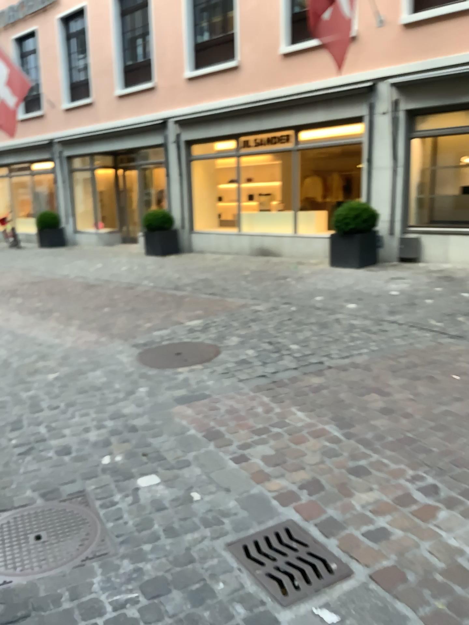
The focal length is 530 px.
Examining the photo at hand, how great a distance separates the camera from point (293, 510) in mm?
2191

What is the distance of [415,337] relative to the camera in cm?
457

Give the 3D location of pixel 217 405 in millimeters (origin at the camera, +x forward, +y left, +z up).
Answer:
(3324, 102, -631)

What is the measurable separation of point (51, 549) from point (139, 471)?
603 mm

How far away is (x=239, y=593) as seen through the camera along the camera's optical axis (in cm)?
173

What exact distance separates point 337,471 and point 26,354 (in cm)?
326

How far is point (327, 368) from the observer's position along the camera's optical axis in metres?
3.89

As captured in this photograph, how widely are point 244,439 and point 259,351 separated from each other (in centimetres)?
163

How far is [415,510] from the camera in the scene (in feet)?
6.94

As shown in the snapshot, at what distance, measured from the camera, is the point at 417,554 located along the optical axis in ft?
6.11

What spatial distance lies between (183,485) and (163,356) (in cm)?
209

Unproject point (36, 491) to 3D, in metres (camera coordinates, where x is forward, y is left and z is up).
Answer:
(2.40, 0.90, -0.85)

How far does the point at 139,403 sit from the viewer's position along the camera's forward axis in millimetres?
3426

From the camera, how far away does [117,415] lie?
10.6 ft

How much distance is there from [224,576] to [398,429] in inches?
55.0

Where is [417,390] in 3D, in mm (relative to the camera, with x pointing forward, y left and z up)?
(3363, -1179, -545)

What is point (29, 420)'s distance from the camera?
318 centimetres

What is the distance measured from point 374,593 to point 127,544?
2.99 feet
